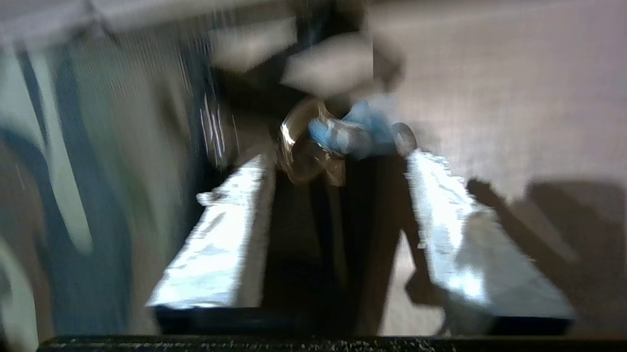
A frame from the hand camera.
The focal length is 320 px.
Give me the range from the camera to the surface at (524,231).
21.7cm
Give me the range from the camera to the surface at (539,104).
22.1cm
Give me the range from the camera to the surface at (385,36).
27.7cm
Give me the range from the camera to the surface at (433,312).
22.7cm
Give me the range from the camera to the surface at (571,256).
20.4cm
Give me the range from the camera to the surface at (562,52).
21.7cm
